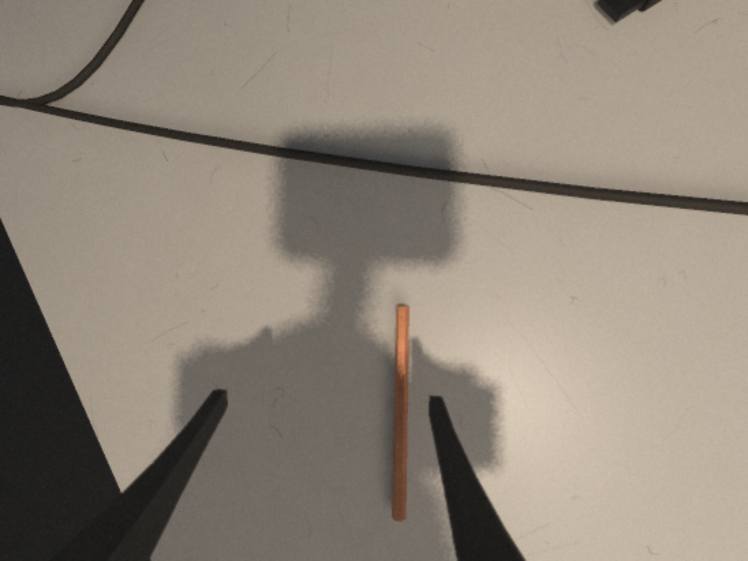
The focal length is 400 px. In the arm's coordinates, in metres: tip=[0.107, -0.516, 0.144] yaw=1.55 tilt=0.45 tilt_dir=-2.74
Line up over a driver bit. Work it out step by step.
Driver bit: pixel (400, 415)
Spot straight below the gripper: (371, 370)
Error right in the picture ≈ 0.012 m
Error up in the picture ≈ -0.015 m
Picture right, in the arm's axes = (cos(yaw), sin(yaw)) = (cos(1.55), sin(1.55)) = (0.021, 1.000)
Picture up, in the arm's axes = (-sin(yaw), cos(yaw)) = (-1.000, 0.021)
Move = error right · picture right + error up · picture up = 0.012 · (0.021, 1.000) + (-0.015) · (-1.000, 0.021) = (0.015, 0.012) m
Goal = tip + move = (0.107, -0.516) + (0.015, 0.012) = (0.122, -0.504) m
Distance to move = √(0.015² + 0.012²) = 0.019 m
Lined up before the move (within 0.02 m)? 0.019 < 0.02, so yes
